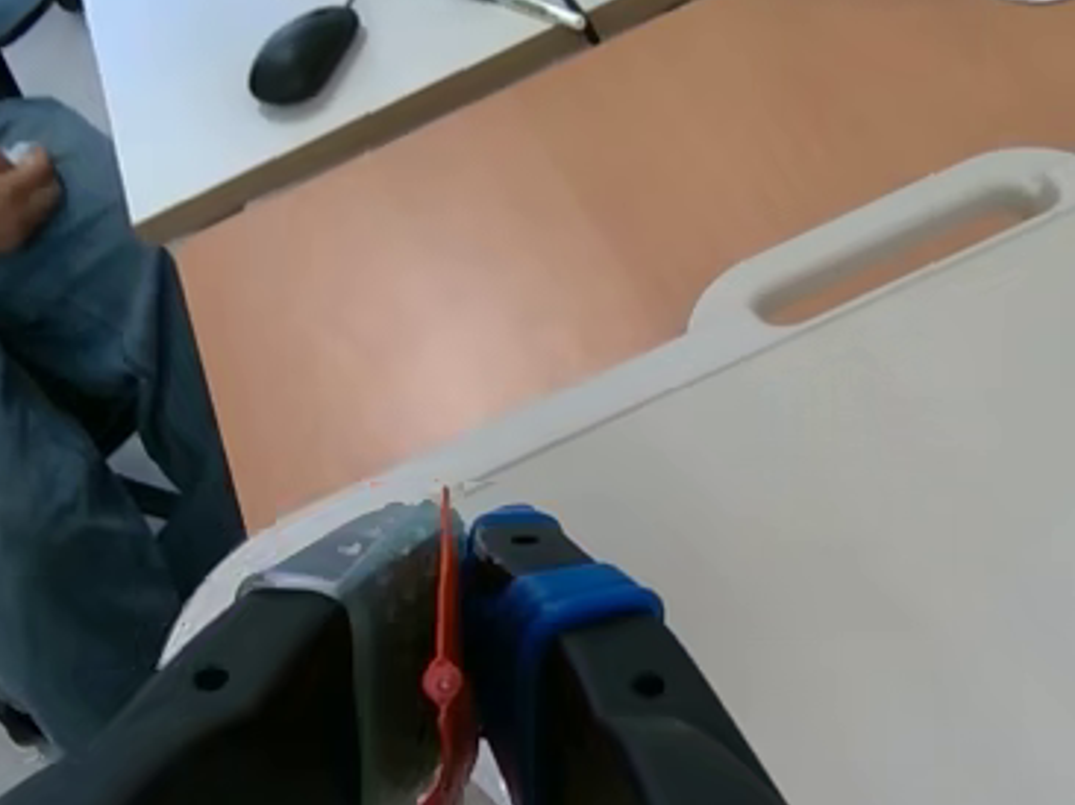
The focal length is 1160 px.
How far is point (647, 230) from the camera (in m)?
0.702
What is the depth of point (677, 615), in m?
0.321
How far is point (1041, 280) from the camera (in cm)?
34.6
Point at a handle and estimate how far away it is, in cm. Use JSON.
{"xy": [1011, 177], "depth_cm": 38.0}
